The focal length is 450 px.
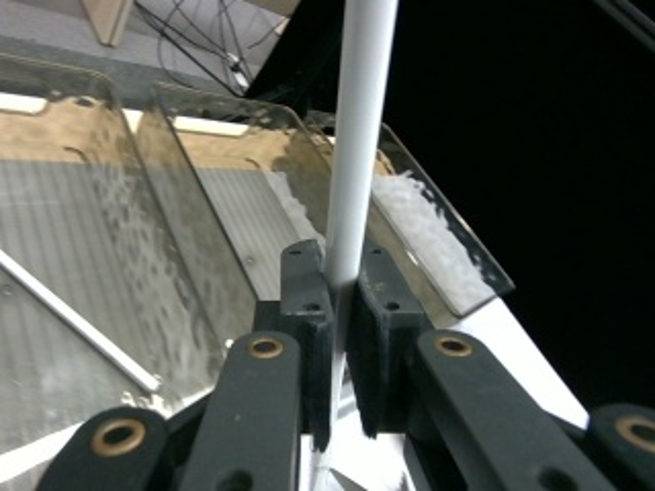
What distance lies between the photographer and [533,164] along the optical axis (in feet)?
3.724

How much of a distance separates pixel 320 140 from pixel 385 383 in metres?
0.396

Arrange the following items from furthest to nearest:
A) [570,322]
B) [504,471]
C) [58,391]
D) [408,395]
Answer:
[570,322]
[58,391]
[408,395]
[504,471]

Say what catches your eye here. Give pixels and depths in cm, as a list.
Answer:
- chopstick (357, 154): 7.7 cm

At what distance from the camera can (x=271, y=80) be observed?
59.21 inches

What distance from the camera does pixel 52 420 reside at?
0.740 feet

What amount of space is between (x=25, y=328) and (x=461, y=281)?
0.447 m

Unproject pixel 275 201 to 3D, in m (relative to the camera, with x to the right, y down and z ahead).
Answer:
(-0.055, -0.046, 0.463)

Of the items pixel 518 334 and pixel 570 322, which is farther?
pixel 570 322

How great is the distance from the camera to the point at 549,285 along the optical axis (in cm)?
116.6

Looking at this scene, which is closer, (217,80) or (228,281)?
(228,281)

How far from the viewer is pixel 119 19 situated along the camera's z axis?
1498 mm

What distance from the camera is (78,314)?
26.7cm

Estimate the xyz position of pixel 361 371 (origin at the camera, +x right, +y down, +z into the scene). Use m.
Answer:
(0.007, 0.025, 0.089)

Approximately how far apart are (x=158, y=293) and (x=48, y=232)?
9.4 cm

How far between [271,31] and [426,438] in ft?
7.521

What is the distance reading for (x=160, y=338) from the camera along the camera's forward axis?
27.1 cm

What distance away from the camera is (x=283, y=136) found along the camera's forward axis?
46.1cm
